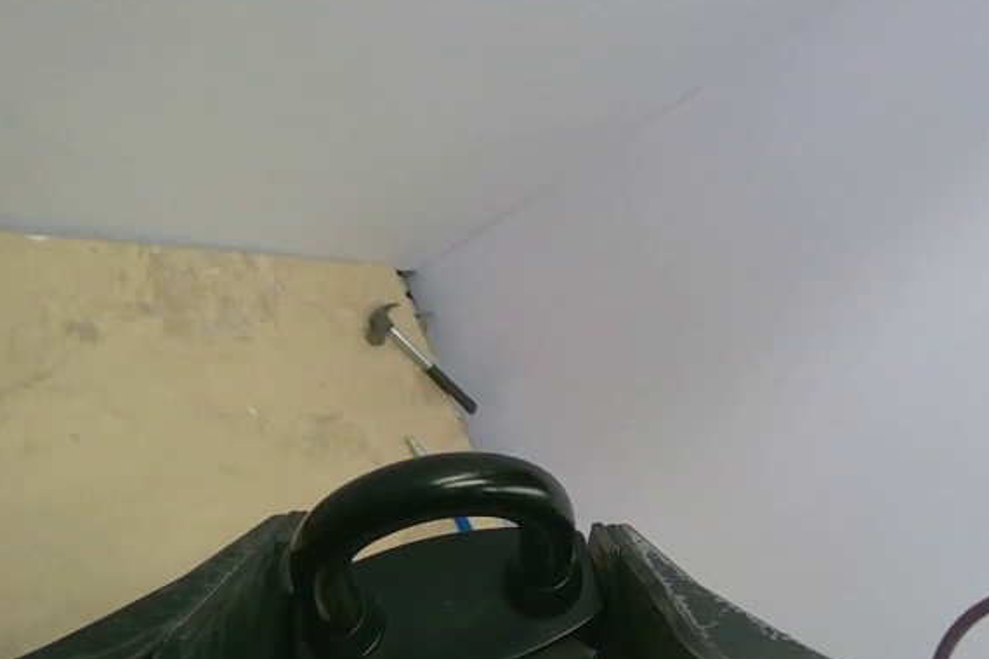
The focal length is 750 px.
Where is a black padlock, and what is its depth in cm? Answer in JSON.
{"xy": [450, 640], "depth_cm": 11.3}
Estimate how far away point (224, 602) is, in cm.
9.5
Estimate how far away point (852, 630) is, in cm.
72.1
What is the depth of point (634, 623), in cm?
10.3
